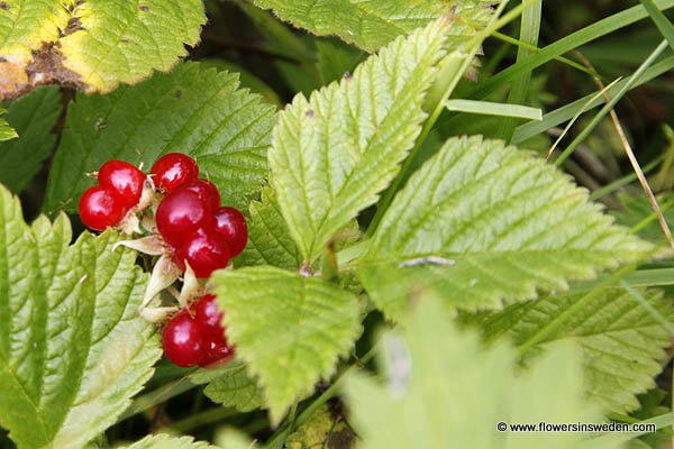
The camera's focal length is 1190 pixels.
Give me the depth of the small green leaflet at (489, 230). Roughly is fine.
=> 20cm
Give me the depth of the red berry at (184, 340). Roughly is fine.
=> 20cm
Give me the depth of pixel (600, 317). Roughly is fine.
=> 23cm
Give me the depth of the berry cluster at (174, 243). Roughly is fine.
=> 20cm
